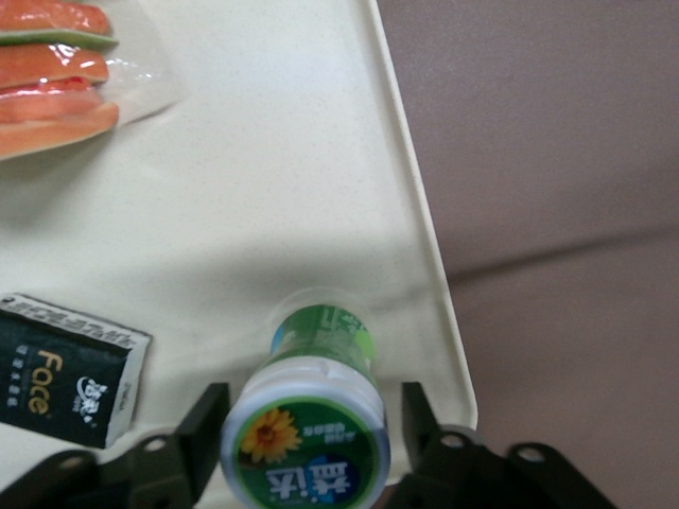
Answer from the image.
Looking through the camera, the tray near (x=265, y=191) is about 8 inches away.
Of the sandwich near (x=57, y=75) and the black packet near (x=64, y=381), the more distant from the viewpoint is the black packet.
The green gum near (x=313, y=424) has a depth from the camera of 5 inches.
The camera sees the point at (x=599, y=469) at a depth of 9 inches.
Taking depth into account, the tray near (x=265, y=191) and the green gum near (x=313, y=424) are 4 inches apart.
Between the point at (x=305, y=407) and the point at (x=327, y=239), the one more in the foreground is the point at (x=305, y=407).
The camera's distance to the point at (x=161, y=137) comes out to 7 inches.
